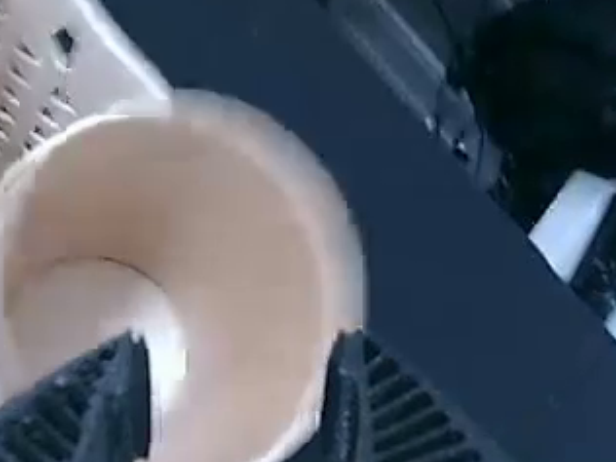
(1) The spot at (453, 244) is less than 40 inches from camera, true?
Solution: Yes.
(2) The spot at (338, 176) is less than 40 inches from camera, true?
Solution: Yes.
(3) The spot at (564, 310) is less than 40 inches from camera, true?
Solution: Yes.
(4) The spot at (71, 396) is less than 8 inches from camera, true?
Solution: Yes.
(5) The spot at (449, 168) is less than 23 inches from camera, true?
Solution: Yes.
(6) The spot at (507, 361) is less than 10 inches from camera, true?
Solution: No.
